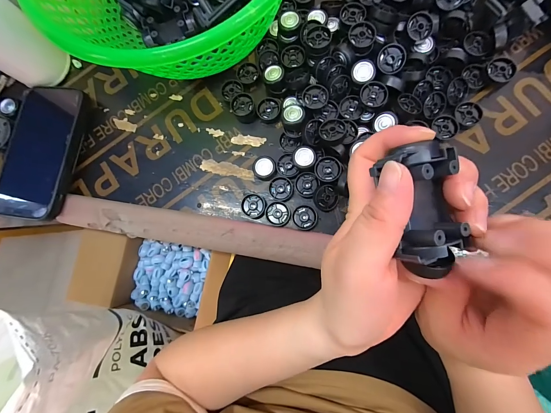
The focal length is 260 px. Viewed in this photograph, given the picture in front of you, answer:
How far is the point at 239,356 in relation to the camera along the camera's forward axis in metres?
0.208

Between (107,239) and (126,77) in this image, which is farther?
(107,239)

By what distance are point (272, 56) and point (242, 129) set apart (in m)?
0.081

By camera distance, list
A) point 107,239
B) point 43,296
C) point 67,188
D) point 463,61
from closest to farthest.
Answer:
point 463,61, point 67,188, point 107,239, point 43,296

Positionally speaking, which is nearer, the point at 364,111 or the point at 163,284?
the point at 364,111

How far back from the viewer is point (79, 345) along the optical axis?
445 millimetres

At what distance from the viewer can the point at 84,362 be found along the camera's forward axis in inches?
18.44

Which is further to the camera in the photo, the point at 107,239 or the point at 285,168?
the point at 107,239

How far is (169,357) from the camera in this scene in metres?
0.268

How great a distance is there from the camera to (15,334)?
1.275ft

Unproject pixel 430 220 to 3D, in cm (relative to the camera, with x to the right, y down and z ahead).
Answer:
(8.3, 0.8, 14.1)

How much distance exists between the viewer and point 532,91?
0.255m

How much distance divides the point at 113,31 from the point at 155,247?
0.738 m

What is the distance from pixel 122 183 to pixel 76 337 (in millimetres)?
343

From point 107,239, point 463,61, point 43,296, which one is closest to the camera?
point 463,61

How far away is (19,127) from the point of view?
0.299m

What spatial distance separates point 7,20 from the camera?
0.260m

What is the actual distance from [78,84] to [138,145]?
0.114m

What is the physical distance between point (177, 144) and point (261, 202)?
117 millimetres

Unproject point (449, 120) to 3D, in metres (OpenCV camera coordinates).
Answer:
(0.167, -0.083, 0.253)

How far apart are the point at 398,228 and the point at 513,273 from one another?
0.155 feet

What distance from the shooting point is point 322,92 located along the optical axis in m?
0.251

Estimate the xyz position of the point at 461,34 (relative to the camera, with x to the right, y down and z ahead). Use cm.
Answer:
(18.1, -16.8, 25.7)
